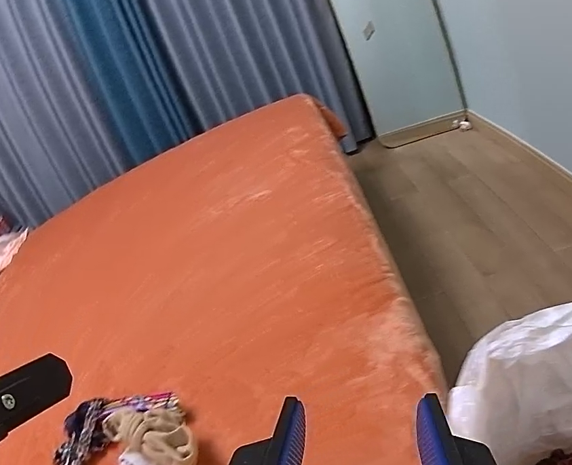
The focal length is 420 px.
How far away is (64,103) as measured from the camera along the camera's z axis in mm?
1976

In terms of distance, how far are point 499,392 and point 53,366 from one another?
328 millimetres

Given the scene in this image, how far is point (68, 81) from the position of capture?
1.92 m

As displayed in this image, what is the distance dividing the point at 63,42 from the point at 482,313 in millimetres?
2236

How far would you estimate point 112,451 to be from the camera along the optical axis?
446 millimetres

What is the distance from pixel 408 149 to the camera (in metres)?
2.01

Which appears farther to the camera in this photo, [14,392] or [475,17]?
[475,17]

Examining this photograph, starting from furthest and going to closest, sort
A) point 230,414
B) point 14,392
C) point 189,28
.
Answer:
point 189,28 > point 230,414 > point 14,392

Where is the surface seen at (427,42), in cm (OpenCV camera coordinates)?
(67.7, -101.2, 194.2)

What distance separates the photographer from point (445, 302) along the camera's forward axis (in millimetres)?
1079

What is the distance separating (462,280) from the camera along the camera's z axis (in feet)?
3.69

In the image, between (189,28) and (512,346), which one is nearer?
(512,346)

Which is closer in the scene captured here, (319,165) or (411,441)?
(411,441)

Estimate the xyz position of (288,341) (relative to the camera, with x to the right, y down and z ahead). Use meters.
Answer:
(0.001, 0.125, 0.476)

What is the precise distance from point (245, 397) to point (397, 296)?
22.1cm

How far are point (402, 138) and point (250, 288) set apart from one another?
67.70 inches

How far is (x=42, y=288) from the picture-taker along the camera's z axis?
3.463ft

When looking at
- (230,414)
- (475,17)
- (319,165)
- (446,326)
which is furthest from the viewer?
(475,17)

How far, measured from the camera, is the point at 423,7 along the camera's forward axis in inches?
73.33

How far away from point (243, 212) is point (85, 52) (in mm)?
1656

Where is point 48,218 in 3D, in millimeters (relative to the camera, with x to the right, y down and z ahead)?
(-1439, -144, 2258)

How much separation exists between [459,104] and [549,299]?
4.756 ft

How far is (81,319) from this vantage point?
0.77 m
